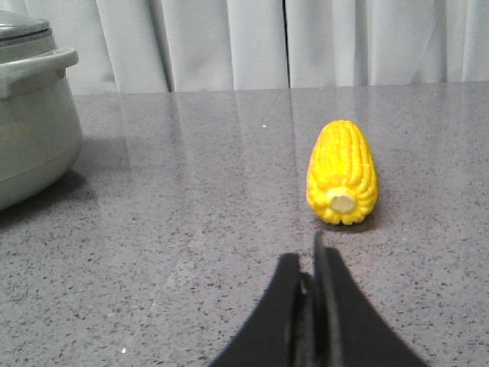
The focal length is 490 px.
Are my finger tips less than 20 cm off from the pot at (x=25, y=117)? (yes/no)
no
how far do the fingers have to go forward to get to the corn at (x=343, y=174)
About 21.4 cm, forward only.
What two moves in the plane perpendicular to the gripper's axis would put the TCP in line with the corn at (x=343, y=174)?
It's 2.5 cm to the right and 6.1 cm down in the gripper's frame.
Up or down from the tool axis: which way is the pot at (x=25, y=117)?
For pointing at the pot at (x=25, y=117), the required vertical shift in the gripper frame is down.
